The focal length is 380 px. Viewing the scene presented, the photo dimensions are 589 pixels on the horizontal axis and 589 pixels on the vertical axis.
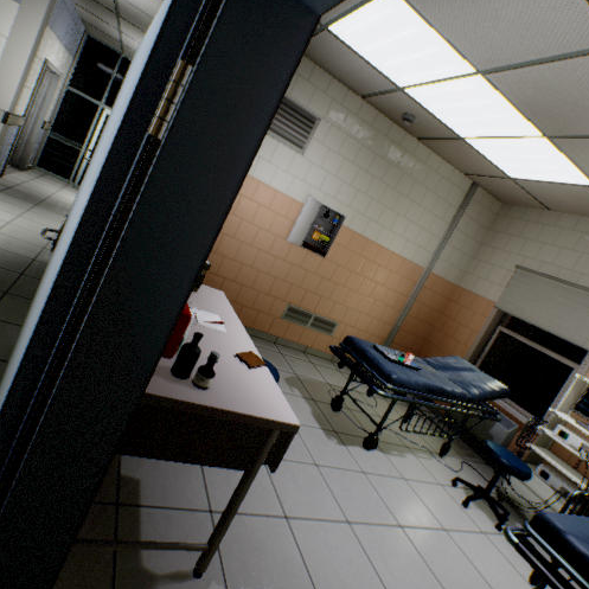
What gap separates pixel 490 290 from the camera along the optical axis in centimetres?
565

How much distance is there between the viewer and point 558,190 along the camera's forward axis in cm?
442

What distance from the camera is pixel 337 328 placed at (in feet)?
18.4

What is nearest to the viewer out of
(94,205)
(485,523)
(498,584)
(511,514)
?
(94,205)

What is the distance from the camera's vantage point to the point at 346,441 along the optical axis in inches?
144

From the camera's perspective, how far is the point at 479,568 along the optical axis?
9.48 feet

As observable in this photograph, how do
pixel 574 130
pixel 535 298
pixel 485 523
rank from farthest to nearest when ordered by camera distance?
1. pixel 535 298
2. pixel 485 523
3. pixel 574 130

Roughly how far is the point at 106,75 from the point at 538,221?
9235mm

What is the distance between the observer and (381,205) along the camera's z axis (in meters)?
5.13

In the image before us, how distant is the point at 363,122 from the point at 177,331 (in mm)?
4350

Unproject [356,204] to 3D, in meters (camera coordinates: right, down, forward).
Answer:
(0.81, -1.21, 4.97)

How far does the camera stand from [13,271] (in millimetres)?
3510

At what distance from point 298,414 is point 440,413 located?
295 centimetres

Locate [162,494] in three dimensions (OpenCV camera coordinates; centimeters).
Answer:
(-71, 106, 209)

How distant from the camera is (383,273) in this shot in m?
5.55

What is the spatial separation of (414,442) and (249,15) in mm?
4482

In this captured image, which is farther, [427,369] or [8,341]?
[427,369]

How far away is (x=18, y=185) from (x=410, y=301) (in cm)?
698

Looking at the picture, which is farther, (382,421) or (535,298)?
(535,298)

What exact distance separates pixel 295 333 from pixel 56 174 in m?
7.36

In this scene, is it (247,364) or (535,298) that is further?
(535,298)

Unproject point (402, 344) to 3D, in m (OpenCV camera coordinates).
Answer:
(1.72, 0.78, 6.21)

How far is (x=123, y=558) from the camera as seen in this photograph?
1.69 metres
